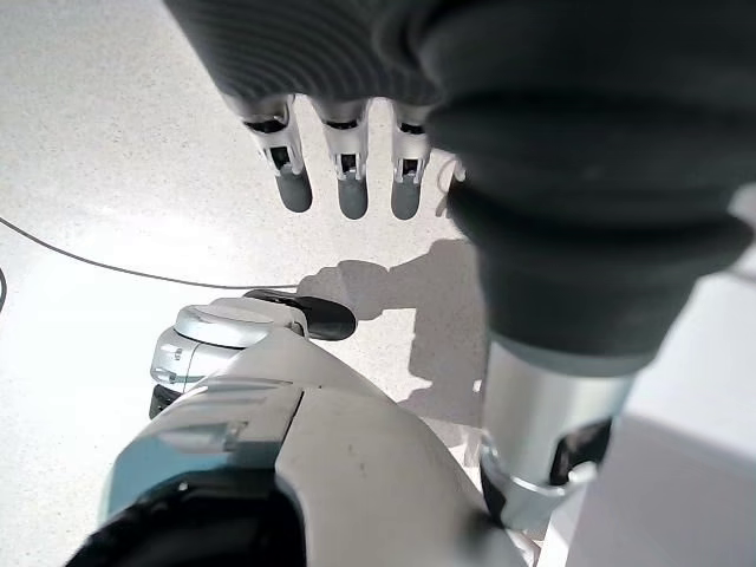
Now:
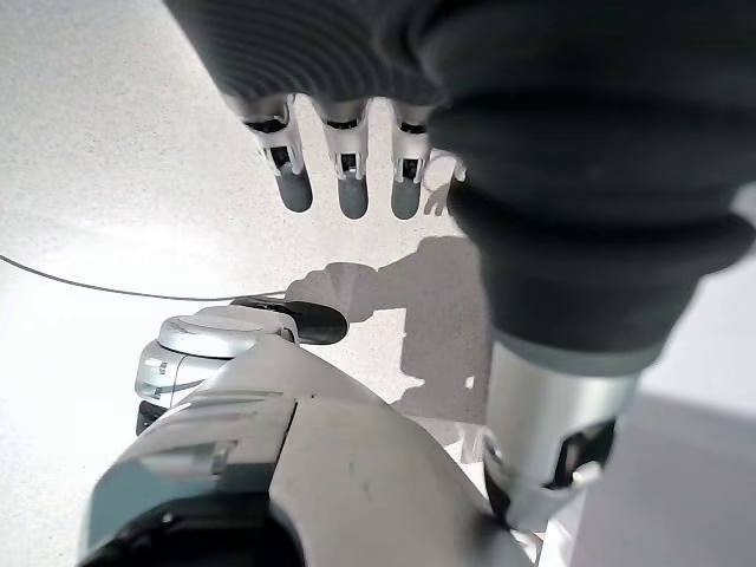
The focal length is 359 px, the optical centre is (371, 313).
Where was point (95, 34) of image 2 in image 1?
[124, 27]
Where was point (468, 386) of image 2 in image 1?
[475, 390]
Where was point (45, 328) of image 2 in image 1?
[64, 311]
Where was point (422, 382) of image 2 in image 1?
[429, 383]
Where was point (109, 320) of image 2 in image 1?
[125, 306]
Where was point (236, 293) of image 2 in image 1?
[251, 284]
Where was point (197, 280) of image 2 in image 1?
[212, 271]
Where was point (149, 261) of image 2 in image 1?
[166, 250]
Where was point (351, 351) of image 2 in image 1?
[359, 348]
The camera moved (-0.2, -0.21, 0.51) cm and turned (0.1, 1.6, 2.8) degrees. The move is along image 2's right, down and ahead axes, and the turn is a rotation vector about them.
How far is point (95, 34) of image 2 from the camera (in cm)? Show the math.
In image 1: (124, 27)
Lens distortion: small
Without the rotation = (124, 27) rotated by (-0.1, -1.6, -2.8) degrees = (95, 35)
Disparity in y = 35 − 34 = 1 px, too small to triangulate
Depth ≈ 55.7 cm
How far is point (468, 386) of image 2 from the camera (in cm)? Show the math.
In image 1: (475, 390)
Lens distortion: small
Without the rotation = (475, 390) rotated by (-0.1, -1.6, -2.8) degrees = (468, 385)
Disparity in y = 385 − 386 = -1 px, too small to triangulate
Depth ≈ 74.1 cm
